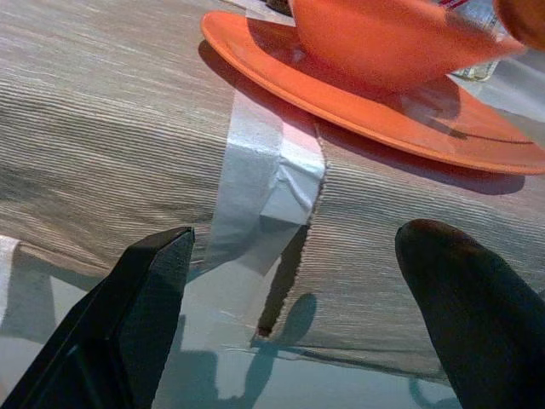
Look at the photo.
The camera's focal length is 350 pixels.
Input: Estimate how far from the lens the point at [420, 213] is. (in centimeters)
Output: 16.5
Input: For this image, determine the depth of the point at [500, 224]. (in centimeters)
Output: 17.2
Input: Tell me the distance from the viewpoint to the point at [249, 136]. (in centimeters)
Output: 15.1
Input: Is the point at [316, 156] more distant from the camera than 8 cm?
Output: yes
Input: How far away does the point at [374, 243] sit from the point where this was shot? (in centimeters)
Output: 17.3
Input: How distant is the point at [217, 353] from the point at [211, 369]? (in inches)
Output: 1.3
